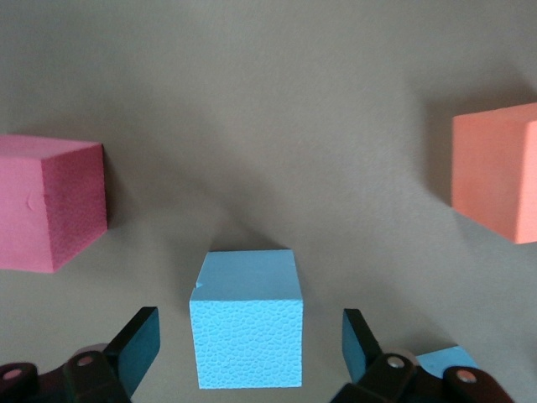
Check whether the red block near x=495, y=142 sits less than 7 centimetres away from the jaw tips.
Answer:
No
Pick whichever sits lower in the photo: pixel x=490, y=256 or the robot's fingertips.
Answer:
The robot's fingertips
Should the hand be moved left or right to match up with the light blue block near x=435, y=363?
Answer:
right
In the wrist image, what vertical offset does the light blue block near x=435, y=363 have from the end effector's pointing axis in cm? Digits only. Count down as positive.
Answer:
6.4
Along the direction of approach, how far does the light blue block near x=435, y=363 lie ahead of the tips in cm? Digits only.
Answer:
7.5
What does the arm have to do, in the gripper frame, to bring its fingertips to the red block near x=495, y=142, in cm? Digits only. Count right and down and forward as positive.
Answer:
[12.6, -9.4, 1.1]
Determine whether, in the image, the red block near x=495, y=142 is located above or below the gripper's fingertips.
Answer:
Above
